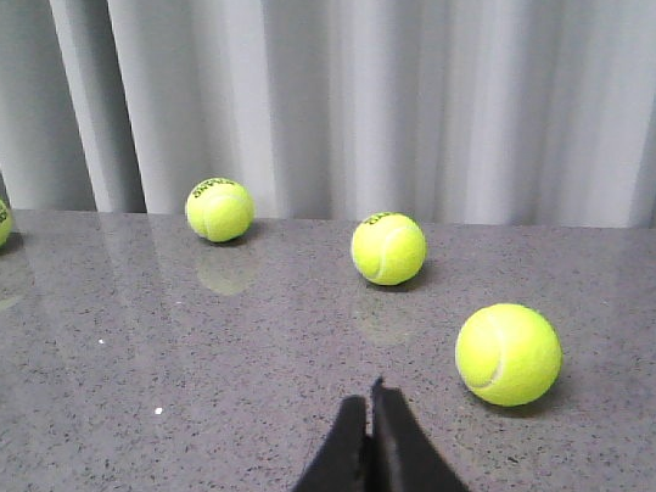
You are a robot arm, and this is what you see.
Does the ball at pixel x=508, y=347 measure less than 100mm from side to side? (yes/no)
yes
